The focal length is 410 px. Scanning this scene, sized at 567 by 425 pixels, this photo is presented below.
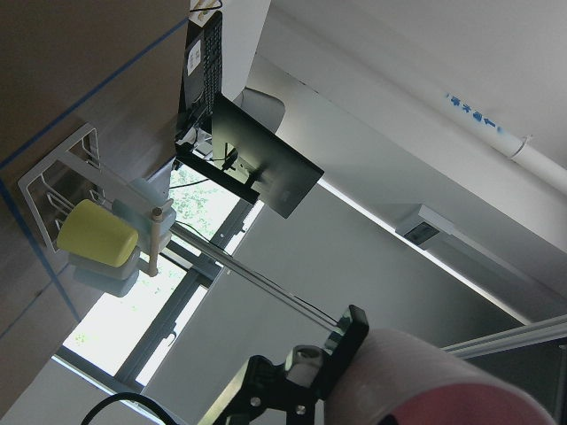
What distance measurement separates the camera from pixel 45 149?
1.803ft

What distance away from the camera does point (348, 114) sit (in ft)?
7.58

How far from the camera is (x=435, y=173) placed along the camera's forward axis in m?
2.33

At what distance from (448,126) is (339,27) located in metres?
0.86

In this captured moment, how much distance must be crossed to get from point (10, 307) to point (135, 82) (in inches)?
17.64

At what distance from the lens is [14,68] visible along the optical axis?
1.379ft

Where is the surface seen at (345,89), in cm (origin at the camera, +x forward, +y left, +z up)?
(235.2, -34.9, 71.4)

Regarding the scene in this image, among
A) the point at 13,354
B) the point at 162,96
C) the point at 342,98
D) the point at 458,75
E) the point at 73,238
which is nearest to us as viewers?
the point at 73,238

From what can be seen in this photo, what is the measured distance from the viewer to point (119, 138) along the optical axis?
0.72m

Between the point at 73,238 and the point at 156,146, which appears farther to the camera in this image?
the point at 156,146

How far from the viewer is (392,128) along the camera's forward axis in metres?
2.33

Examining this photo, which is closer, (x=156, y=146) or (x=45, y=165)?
(x=45, y=165)

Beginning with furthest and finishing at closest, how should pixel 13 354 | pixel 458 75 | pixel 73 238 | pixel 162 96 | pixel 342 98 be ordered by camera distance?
pixel 458 75 → pixel 342 98 → pixel 13 354 → pixel 162 96 → pixel 73 238

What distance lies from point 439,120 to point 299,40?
951mm

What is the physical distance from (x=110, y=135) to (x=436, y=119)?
214.8 cm

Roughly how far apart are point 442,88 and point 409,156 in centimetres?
44.3

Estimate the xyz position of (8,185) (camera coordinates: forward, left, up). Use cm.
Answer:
(51.9, 34.8, 3.7)

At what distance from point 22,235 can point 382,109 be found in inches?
82.28

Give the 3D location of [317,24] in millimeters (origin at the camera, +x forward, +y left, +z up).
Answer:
(2379, -195, 1102)

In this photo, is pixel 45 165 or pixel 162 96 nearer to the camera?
pixel 45 165

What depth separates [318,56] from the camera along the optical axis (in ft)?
7.83

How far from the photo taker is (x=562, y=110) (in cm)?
243.9

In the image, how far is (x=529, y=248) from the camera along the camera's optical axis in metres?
2.43
